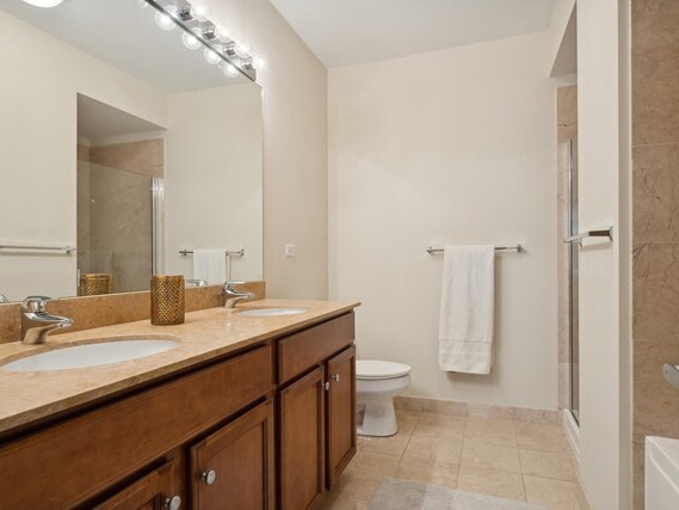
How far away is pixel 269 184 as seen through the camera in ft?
7.40

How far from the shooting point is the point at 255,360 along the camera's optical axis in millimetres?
1145

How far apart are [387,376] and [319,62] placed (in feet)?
7.13

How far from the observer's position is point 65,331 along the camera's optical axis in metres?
1.17

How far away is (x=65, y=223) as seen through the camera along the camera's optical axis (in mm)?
1212

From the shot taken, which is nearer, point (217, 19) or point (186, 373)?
point (186, 373)

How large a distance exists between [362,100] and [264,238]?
4.53 feet

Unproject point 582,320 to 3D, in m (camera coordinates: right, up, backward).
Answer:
(1.00, -0.27, -1.65)

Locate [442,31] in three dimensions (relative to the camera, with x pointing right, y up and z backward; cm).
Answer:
(64, 139, -252)

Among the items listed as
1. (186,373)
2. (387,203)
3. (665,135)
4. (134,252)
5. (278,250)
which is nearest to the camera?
(186,373)

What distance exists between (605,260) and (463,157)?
4.83 ft

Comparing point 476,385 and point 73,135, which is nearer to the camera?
point 73,135

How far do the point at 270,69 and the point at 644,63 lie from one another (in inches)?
69.3

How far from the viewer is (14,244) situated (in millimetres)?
1084

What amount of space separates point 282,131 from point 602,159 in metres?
1.65

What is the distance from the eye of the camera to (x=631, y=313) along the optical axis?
1.19m

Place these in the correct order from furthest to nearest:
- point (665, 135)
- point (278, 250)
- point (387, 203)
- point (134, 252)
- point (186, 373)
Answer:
point (387, 203)
point (278, 250)
point (134, 252)
point (665, 135)
point (186, 373)

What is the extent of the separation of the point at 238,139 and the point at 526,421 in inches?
93.4

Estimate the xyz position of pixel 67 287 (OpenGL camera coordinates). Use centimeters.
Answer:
(-81, -10, -122)

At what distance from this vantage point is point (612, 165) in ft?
4.19

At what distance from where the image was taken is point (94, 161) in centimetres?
127

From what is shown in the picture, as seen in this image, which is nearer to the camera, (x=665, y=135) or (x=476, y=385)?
(x=665, y=135)

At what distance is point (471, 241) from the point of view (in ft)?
8.66
